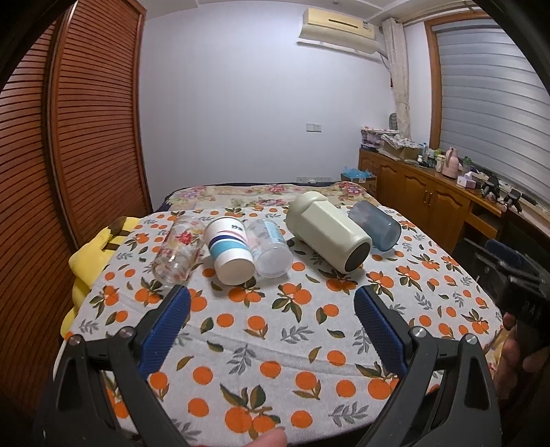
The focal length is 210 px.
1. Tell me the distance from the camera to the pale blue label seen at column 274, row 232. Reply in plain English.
In camera coordinates, the pale blue label seen at column 274, row 232 has a depth of 30.9 cm.
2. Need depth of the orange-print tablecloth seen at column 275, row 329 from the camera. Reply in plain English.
Measured from the camera, the orange-print tablecloth seen at column 275, row 329 is 22.3 cm away.
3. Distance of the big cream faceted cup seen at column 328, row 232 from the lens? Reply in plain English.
In this image, the depth of the big cream faceted cup seen at column 328, row 232 is roughly 30.0 cm.
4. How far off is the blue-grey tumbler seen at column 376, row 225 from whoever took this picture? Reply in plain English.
The image puts the blue-grey tumbler seen at column 376, row 225 at a depth of 35.4 cm.
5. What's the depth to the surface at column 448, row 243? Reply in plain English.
Looking through the camera, the surface at column 448, row 243 is about 112.1 cm away.
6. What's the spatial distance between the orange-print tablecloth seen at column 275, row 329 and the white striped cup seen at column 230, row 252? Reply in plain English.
The actual distance between the orange-print tablecloth seen at column 275, row 329 and the white striped cup seen at column 230, row 252 is close to 11.2 cm.
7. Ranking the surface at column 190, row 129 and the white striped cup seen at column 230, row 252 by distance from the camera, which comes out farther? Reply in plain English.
Between the surface at column 190, row 129 and the white striped cup seen at column 230, row 252, the more distant from the lens is the surface at column 190, row 129.
